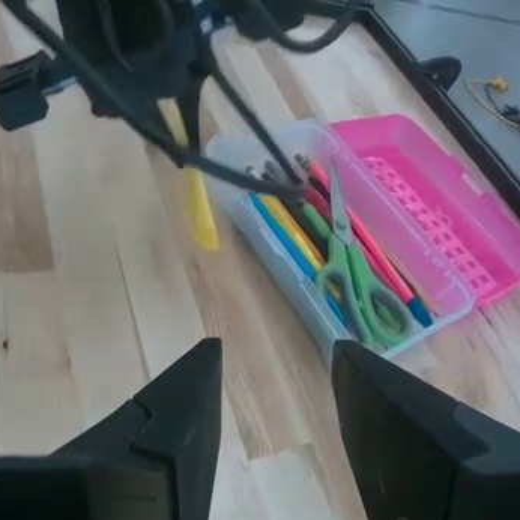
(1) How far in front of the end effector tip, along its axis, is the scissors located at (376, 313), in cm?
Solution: Approx. 22.6 centimetres
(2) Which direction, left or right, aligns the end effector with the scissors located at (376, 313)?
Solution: Right
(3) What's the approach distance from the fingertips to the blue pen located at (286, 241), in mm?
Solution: Approx. 269 millimetres
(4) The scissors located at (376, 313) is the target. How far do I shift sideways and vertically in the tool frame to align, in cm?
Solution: Right: 9.3 centimetres and down: 9.5 centimetres
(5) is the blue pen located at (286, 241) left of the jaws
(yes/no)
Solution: No
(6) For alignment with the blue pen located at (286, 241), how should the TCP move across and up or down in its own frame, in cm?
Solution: Right: 3.1 centimetres and down: 5.3 centimetres
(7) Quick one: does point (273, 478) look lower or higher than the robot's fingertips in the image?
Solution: Lower
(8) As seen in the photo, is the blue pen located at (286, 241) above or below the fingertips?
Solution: Above
